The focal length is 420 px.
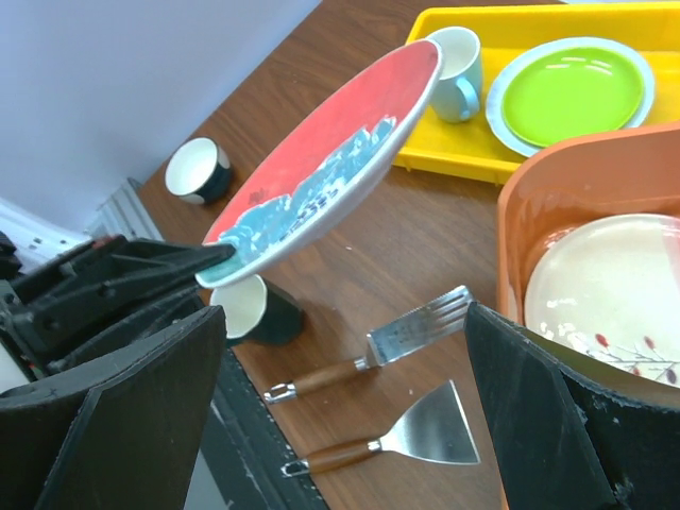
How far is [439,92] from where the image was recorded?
0.532 metres

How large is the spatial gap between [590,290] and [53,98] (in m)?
0.833

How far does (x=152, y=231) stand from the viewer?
76.9 cm

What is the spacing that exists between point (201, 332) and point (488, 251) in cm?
44.9

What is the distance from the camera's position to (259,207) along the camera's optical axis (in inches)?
12.91

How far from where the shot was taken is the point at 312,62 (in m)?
0.766

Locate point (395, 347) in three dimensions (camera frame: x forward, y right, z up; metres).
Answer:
(0.518, 0.058, -0.107)

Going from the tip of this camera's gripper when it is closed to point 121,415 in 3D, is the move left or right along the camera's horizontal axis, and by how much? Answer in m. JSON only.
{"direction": "left", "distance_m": 0.043}

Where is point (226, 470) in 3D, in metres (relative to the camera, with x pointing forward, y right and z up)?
(0.543, -0.159, -0.273)

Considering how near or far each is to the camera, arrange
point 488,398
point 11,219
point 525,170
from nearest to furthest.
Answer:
point 488,398 → point 525,170 → point 11,219

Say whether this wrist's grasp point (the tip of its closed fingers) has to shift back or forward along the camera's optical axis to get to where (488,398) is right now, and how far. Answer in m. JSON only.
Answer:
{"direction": "back", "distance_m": 0.024}

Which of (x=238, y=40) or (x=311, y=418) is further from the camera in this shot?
(x=238, y=40)

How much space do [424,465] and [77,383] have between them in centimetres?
45.3

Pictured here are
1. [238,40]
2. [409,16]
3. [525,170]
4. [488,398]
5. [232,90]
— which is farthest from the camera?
[232,90]

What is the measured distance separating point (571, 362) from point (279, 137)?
27.72 inches

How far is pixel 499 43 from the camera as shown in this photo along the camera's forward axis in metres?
0.592

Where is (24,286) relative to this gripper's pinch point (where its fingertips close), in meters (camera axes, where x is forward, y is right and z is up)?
(0.091, -0.187, 0.003)

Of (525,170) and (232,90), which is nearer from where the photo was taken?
(525,170)

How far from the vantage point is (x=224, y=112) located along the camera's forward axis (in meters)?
0.816

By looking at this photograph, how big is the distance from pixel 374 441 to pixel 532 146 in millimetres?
393

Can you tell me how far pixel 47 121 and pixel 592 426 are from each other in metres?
0.875

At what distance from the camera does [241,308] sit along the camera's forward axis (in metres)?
0.513

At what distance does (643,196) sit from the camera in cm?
40.1

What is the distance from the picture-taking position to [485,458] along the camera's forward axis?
439mm

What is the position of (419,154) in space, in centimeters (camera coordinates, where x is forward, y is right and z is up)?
(53.1, 9.0, 13.6)

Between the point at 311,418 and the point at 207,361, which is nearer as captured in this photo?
the point at 207,361

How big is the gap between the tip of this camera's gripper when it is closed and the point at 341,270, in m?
0.438
